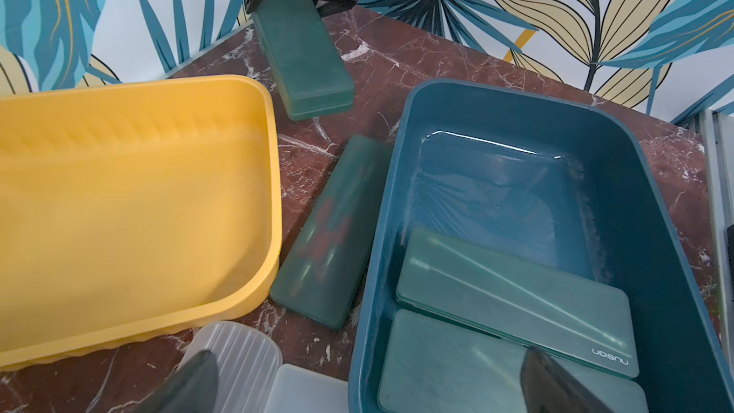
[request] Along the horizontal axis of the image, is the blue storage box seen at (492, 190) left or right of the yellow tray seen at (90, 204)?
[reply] right
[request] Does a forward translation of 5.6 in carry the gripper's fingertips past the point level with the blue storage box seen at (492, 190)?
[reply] no
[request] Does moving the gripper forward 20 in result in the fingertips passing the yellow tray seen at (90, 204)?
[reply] yes
